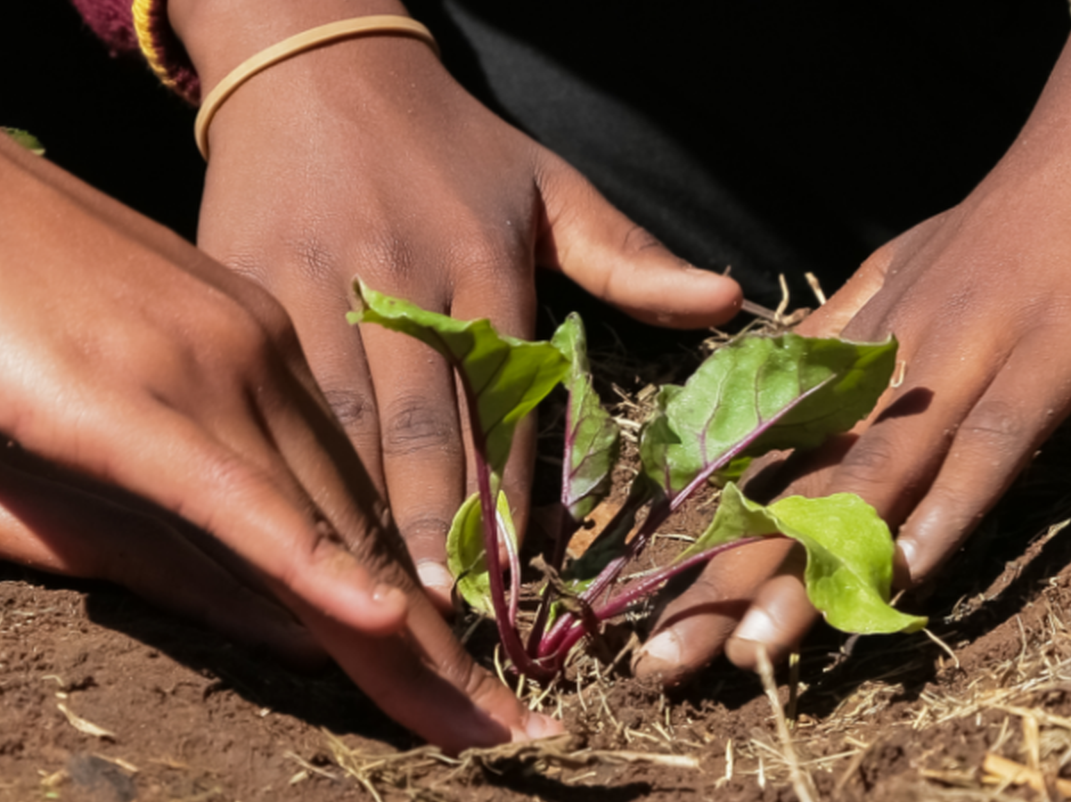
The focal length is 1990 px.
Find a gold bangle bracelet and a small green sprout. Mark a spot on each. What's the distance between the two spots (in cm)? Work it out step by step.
Gold bangle bracelet: at (293, 50), depth ≈ 41.7 cm
Small green sprout: at (667, 476), depth ≈ 36.7 cm
Difference in the image plane ≈ 11.5 cm
Depth difference = 41.7 − 36.7 = 5.0 cm
Distance = √(difference in the image plane² + depth difference²) = √(11.5² + 5.0²) = 12.5 cm
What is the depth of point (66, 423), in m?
0.30
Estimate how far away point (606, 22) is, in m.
0.52
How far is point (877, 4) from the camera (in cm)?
52.3
